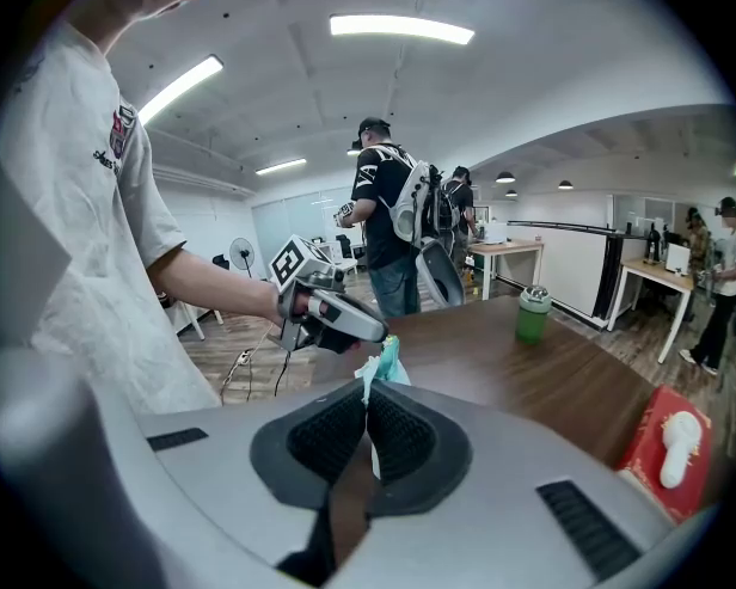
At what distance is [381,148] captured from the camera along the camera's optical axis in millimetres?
771

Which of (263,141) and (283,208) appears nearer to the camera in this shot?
(263,141)

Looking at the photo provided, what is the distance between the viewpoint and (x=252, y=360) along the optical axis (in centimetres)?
175.7

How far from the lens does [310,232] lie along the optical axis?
540.2 centimetres

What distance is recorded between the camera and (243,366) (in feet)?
5.446

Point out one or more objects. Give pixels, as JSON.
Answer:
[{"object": "pouch", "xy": [385, 360]}]

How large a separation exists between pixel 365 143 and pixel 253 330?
271.0 cm

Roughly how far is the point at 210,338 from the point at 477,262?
198.88 inches

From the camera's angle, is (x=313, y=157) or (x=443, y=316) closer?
(x=443, y=316)

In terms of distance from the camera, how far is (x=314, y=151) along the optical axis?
168.88 inches

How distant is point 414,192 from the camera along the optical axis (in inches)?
29.52

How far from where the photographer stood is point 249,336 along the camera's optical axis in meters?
2.288

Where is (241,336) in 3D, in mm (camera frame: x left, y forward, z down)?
(1827, 2289, 614)

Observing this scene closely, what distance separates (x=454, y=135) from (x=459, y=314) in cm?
475.4

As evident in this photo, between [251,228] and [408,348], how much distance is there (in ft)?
21.352

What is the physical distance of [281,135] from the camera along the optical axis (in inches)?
132.59

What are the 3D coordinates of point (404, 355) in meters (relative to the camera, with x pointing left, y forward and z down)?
(-0.101, 0.483, 0.170)

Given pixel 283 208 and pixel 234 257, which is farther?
pixel 283 208
